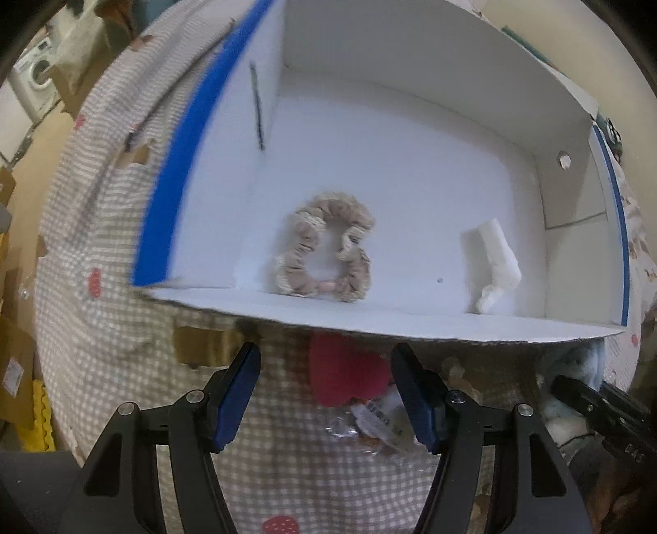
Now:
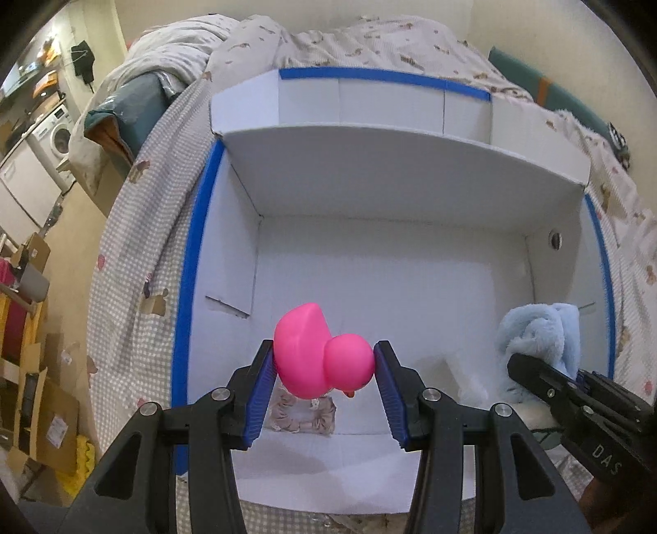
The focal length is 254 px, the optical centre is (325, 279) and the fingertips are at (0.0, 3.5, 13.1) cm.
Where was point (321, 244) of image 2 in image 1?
[348, 101]
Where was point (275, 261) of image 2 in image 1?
[297, 107]
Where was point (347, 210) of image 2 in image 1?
[378, 77]
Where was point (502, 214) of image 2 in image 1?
[520, 120]
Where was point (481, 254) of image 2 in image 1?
[497, 153]
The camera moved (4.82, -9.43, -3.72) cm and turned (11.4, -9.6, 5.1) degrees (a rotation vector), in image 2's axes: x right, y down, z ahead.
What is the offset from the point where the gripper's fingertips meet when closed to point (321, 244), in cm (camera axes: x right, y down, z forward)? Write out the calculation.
Match in image 1: (348, 101)
Lens distortion: too large to triangulate
Depth ≈ 25.0 cm
Right of the camera = (x - centre x) × depth / focal length = (321 - 325) × 25.0 / 254 = -0.4 cm
Down from the camera = (y - centre y) × depth / focal length = (244 - 279) × 25.0 / 254 = -3.4 cm
From the fingertips = (right, down, depth) - fingertips = (-0.4, -3.4, 25.0) - (0.0, 3.5, 13.1) = (-0.4, -6.9, 11.9) cm
Between the fingers? no
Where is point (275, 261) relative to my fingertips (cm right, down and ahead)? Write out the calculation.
Match in image 1: (297, 107)
Lens distortion: too large to triangulate
Depth ≈ 24.8 cm
Right of the camera = (x - centre x) × depth / focal length = (275 - 325) × 24.8 / 254 = -4.9 cm
Down from the camera = (y - centre y) × depth / focal length = (261 - 279) × 24.8 / 254 = -1.8 cm
From the fingertips = (right, down, depth) - fingertips = (-4.9, -1.8, 24.8) - (0.0, 3.5, 13.1) = (-4.9, -5.3, 11.7) cm
Between the fingers? no
